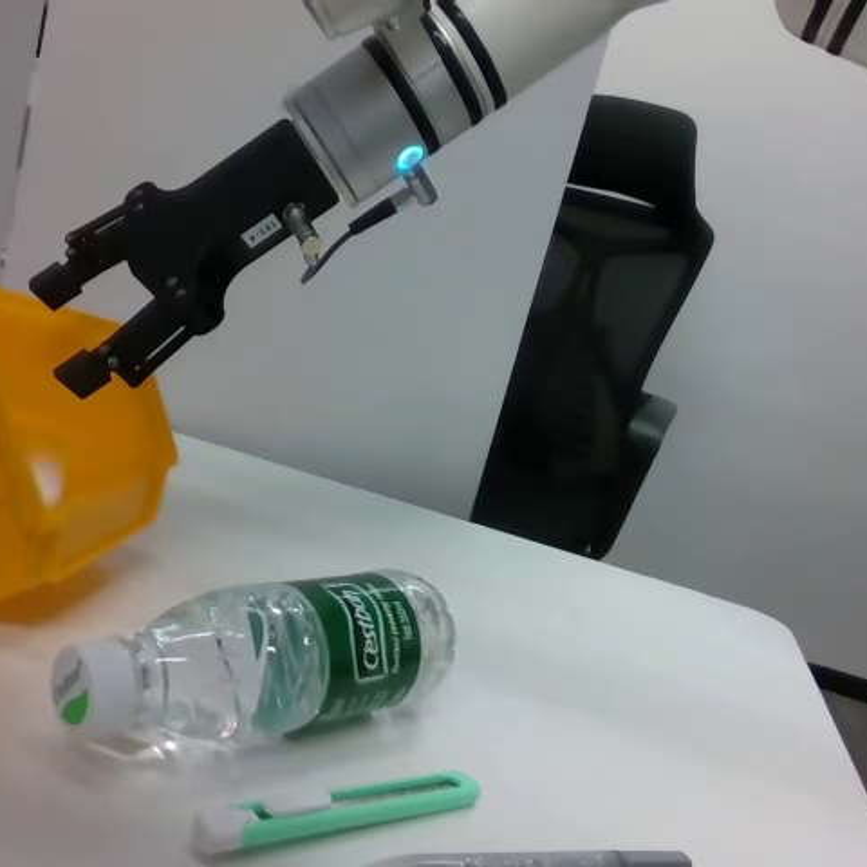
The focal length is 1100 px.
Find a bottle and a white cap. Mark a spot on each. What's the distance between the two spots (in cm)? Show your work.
Bottle: pixel (253, 663), depth ≈ 41.5 cm
White cap: pixel (93, 678), depth ≈ 37.8 cm
Offset across the image ≈ 5.2 cm
Depth offset = 41.5 - 37.8 = 3.7 cm
Straight-line distance = √(offset across the image² + depth offset²) = √(5.2² + 3.7²) = 6.4 cm
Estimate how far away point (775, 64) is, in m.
2.24
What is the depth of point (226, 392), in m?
0.85
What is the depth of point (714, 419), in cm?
242.9
